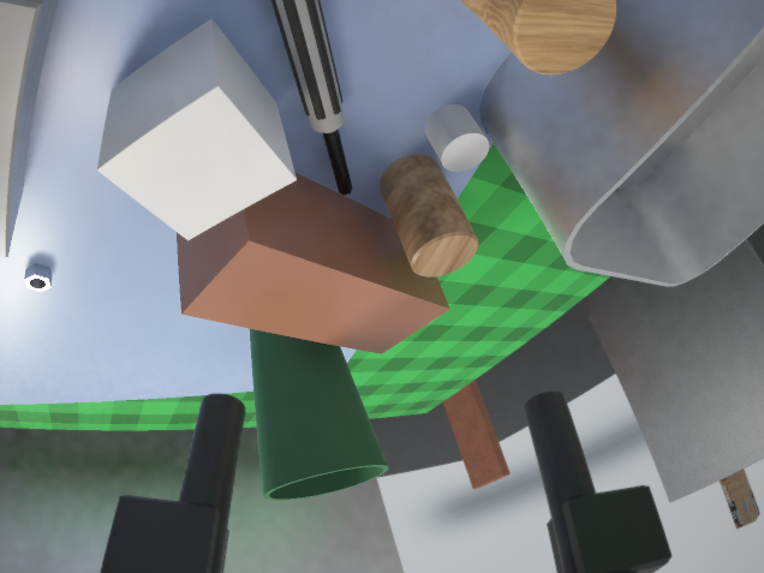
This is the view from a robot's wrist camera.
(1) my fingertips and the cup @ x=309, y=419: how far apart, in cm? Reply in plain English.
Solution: 13.0 cm away.
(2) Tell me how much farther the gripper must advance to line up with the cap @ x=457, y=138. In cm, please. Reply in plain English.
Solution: I'd say 10.7 cm.
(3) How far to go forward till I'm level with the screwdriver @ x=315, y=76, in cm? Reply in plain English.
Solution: I'd say 9.0 cm.
